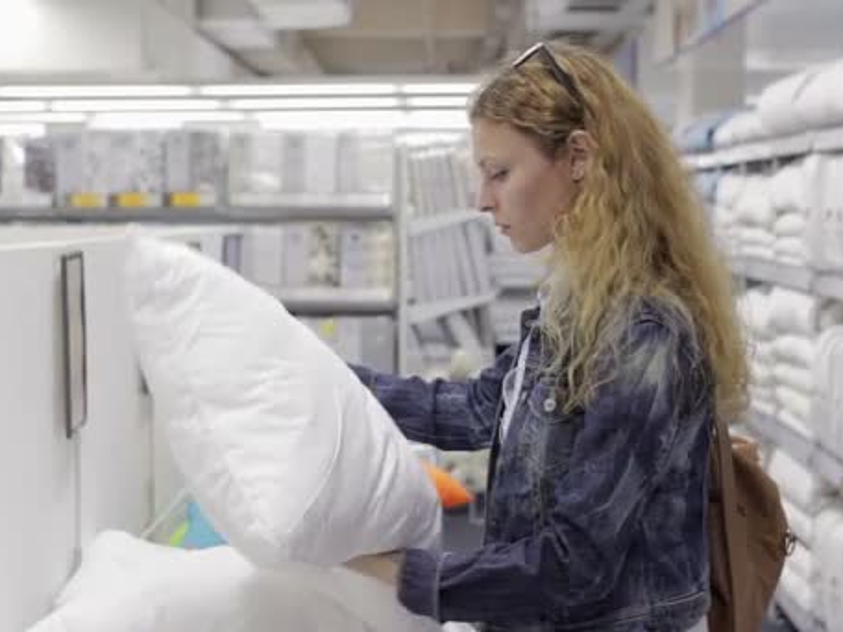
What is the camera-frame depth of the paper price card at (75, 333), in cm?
180.5
